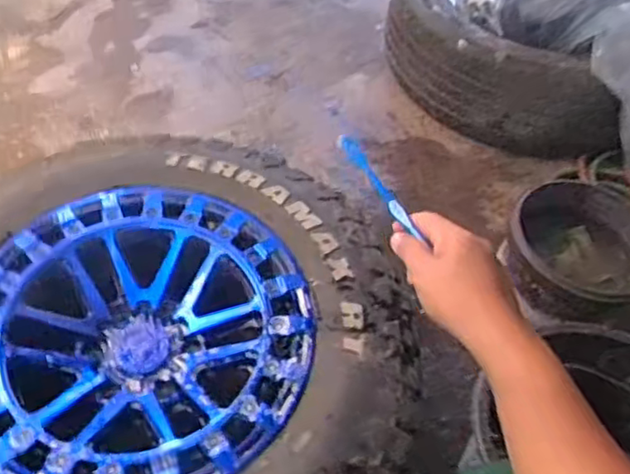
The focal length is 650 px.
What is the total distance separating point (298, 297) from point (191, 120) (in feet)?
2.449

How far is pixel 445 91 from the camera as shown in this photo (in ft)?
4.840

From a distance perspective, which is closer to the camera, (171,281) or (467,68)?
(171,281)

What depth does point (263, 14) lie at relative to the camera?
180.2 centimetres

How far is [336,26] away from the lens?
5.730 feet

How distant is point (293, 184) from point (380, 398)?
36.0 cm

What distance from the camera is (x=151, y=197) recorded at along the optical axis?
0.986 m

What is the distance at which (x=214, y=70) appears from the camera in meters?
1.612

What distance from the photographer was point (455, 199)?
1501 millimetres

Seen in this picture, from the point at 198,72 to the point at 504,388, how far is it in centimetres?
131.2

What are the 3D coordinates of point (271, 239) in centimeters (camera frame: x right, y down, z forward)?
(-6.5, 0.3, 94.5)

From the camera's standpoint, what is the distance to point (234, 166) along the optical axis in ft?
3.349

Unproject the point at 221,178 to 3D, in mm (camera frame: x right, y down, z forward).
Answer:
(-145, -91, 985)

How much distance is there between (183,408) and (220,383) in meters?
0.058

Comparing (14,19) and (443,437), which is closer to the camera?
(443,437)

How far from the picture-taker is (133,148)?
103.2 centimetres

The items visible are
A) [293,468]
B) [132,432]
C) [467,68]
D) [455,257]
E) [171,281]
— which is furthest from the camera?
[467,68]

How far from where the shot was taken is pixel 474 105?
56.87 inches

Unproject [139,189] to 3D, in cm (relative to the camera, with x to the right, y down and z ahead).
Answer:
(-27.7, -7.5, 99.4)

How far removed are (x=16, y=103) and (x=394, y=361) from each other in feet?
3.754

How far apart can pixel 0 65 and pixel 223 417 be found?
122.0 cm

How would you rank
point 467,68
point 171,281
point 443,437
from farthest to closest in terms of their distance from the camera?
point 467,68 > point 443,437 > point 171,281

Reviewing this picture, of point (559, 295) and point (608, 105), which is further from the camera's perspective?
point (608, 105)
